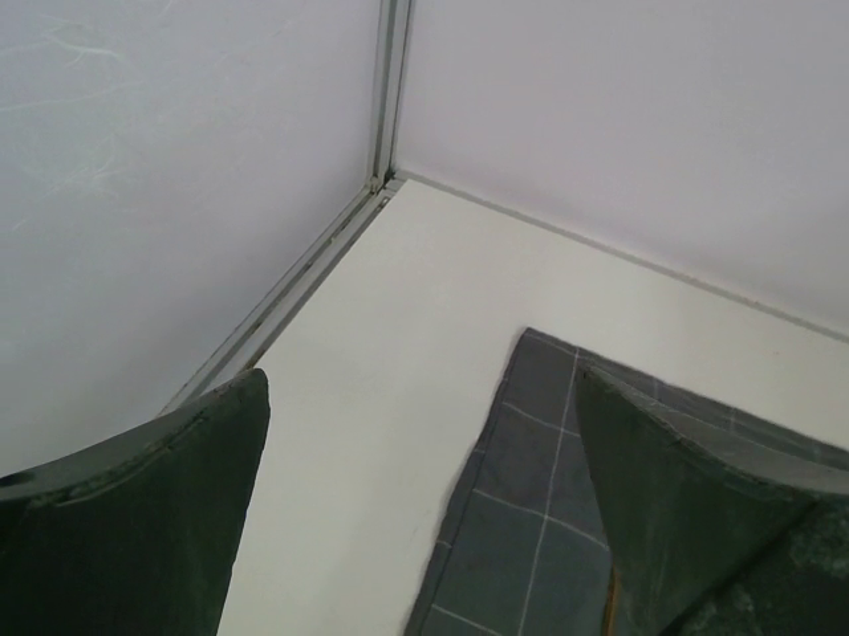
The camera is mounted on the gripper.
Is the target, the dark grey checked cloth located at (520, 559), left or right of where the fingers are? right
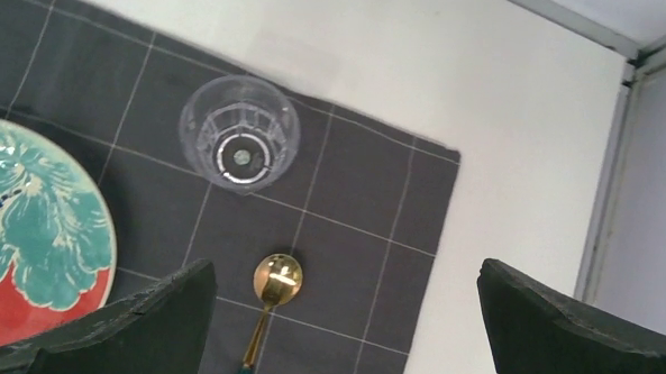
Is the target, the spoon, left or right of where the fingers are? left
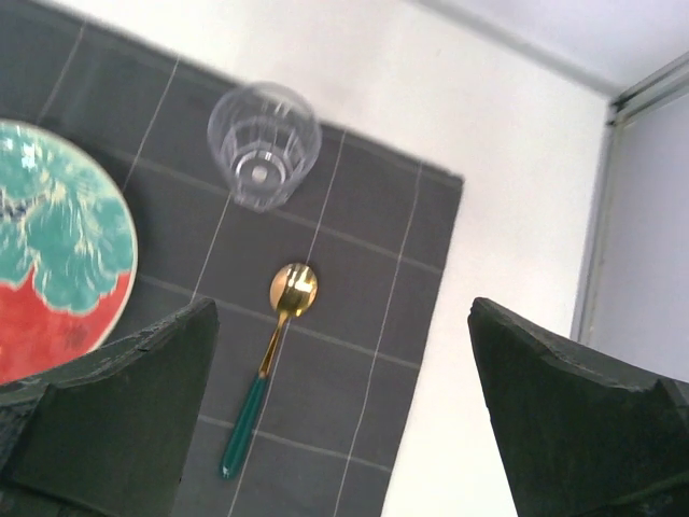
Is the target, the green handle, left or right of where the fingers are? left
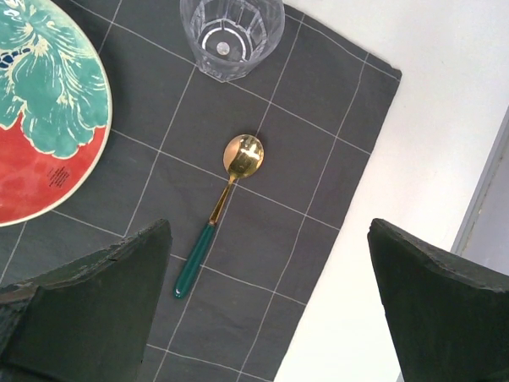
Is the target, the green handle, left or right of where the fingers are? left
